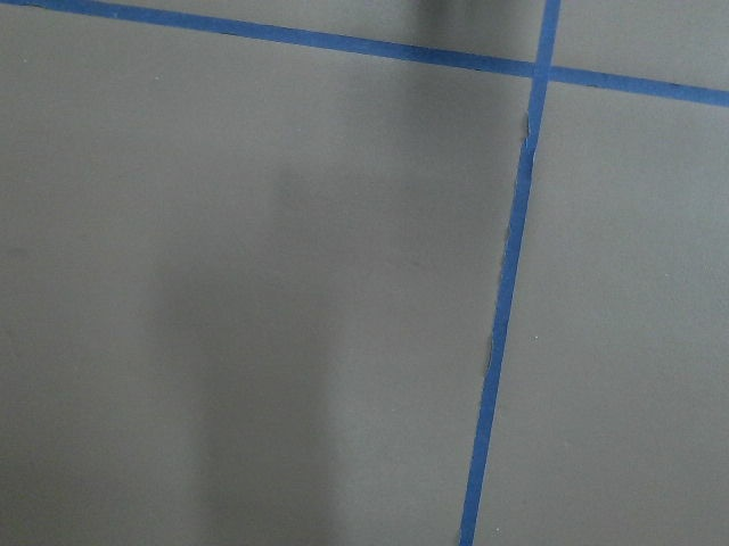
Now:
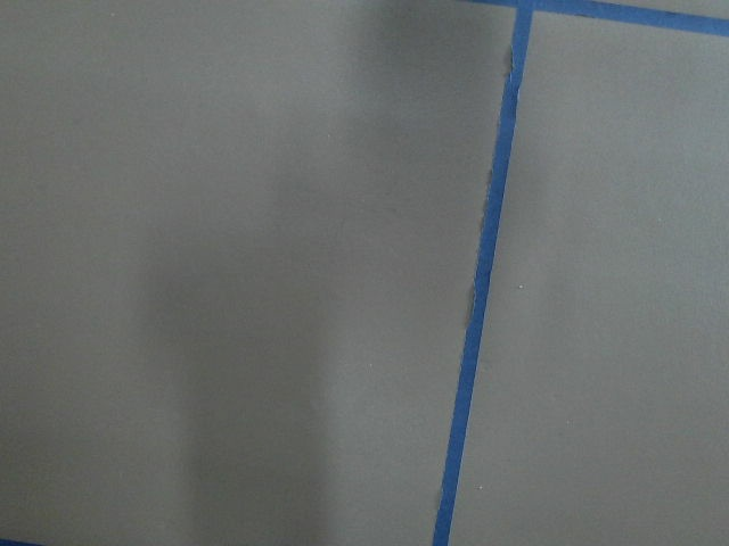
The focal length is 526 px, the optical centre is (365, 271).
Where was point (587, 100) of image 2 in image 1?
[598, 163]
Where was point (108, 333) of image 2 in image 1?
[143, 377]
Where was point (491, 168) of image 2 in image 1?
[508, 225]
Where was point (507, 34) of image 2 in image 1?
[523, 102]
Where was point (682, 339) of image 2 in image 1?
[689, 388]
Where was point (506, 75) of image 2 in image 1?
[522, 139]
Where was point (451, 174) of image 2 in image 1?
[471, 230]
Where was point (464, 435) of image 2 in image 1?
[482, 478]
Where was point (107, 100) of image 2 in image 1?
[149, 157]
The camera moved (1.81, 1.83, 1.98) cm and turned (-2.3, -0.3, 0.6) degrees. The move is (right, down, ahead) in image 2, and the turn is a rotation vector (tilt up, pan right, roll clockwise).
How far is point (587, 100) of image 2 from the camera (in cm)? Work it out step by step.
Match in image 1: (598, 163)
Lens distortion: small
With the camera's turn undone = (598, 163) rotated by (2.3, 0.3, -0.6) degrees = (602, 138)
Shift in y = 138 − 100 = 38 px
Pixels from centre = 138 − 271 = -133 px
Depth = (focal length × move down − pixels from centre × move ahead) / shift = (526 × 1.83 − (-133) × 1.98) / 38 = (962.58 − (-263.34)) / 38 = 1225.92 / 38 = 32.3 cm
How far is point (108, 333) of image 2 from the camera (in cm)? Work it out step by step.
Match in image 1: (143, 377)
Lens distortion: small
With the camera's turn undone = (143, 377) rotated by (2.3, 0.3, -0.6) degrees = (149, 357)
Shift in x = 149 − 108 = 41 px
Pixels from centre = 149 − 365 = -216 px
Depth = (focal length × move right − pixels from centre × move ahead) / shift = (526 × 1.81 − (-216) × 1.98) / 41 = (952.06 − (-427.68)) / 41 = 1379.74 / 41 = 33.7 cm
